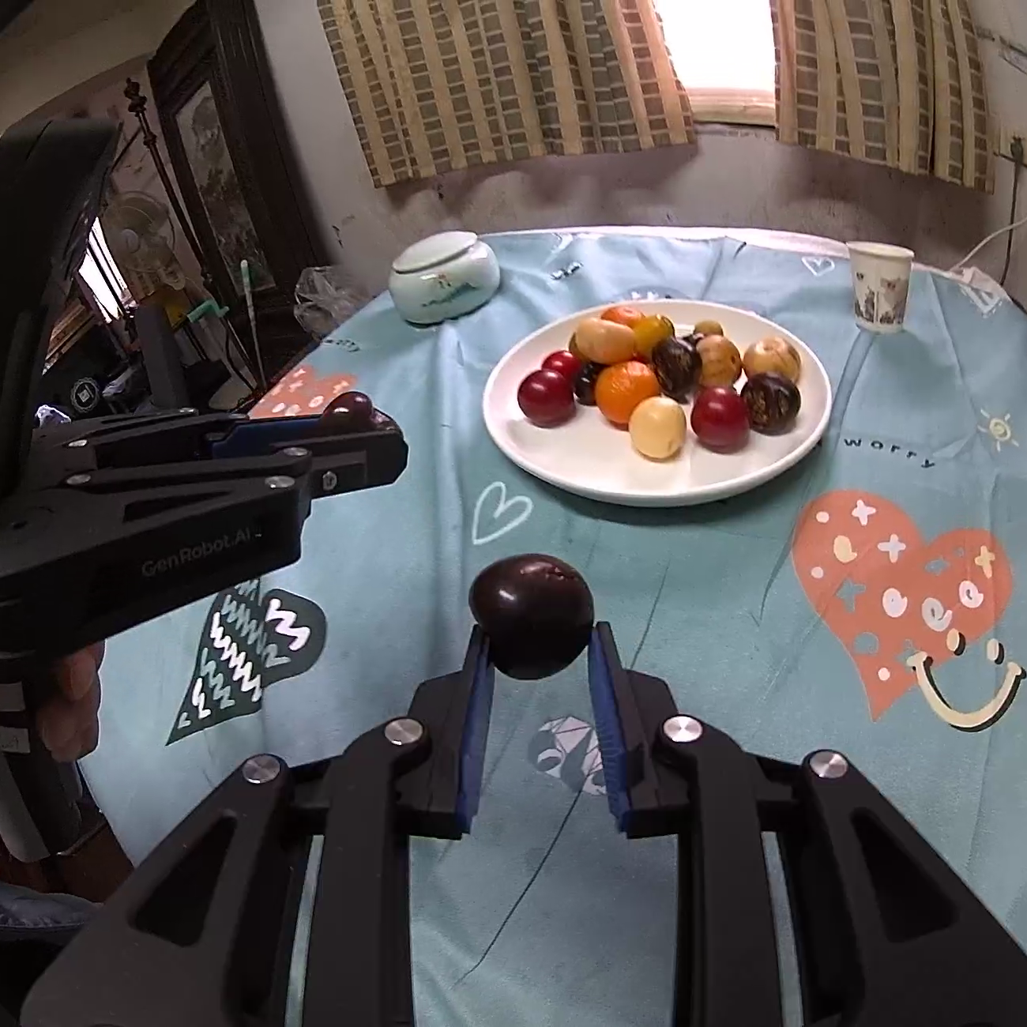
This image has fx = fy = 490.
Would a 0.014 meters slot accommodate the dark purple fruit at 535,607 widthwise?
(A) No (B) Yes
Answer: A
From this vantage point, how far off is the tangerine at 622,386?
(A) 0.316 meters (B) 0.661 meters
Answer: A
